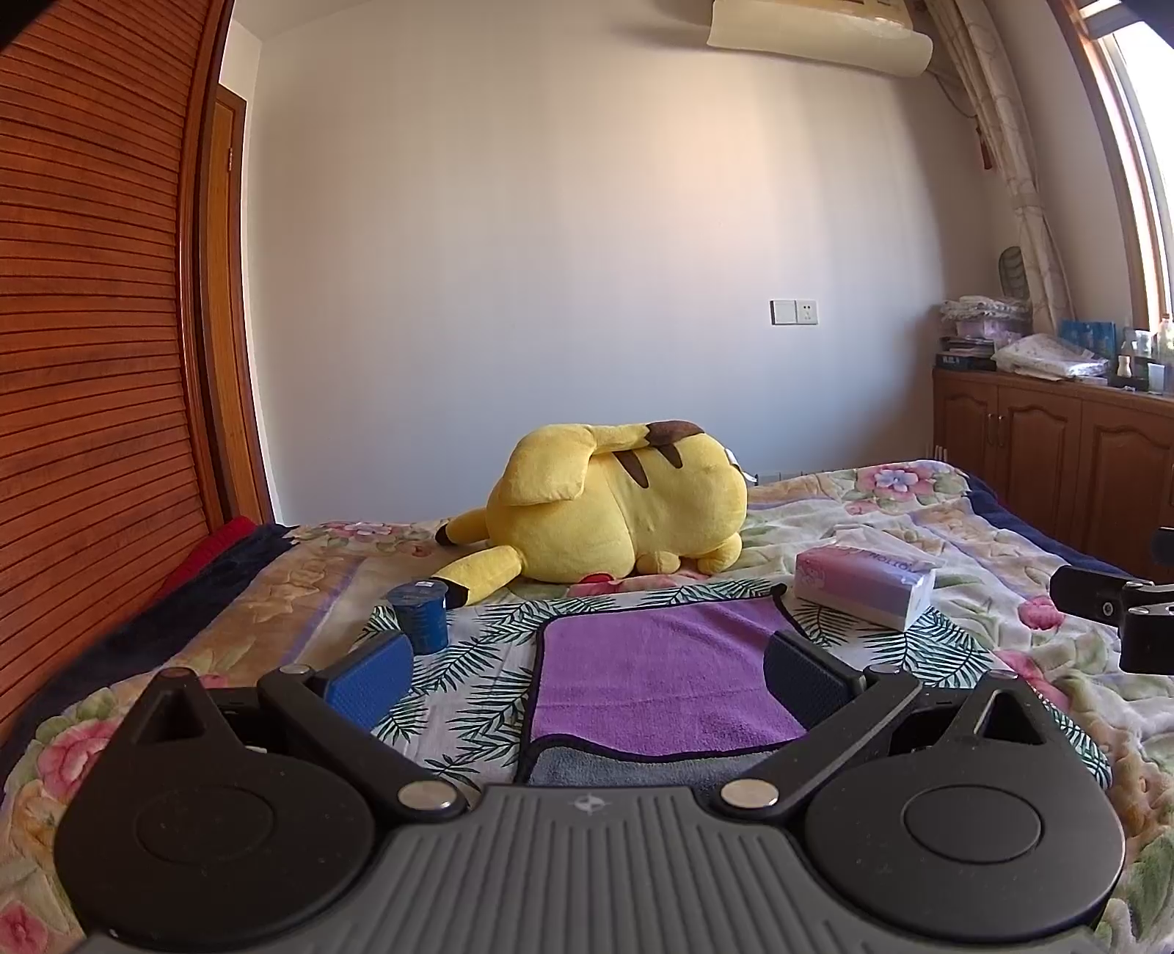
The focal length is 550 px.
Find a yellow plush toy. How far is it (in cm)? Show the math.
Location: (585, 501)
Endpoints: (577, 425), (596, 574)
Size in the image = √((596 - 577)² + (574 - 425)²) = 150 px
Real size ≈ 21.3 cm
Depth = focal length × real size / size in the image = 550 × 21.3 / 150 = 78.1 cm
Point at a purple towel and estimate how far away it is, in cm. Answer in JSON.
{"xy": [670, 680], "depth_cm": 47.5}
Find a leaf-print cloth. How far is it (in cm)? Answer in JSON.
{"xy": [458, 720], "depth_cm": 44.2}
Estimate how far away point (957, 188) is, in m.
1.509
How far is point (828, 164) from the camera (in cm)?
152.4
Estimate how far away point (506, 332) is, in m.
1.678
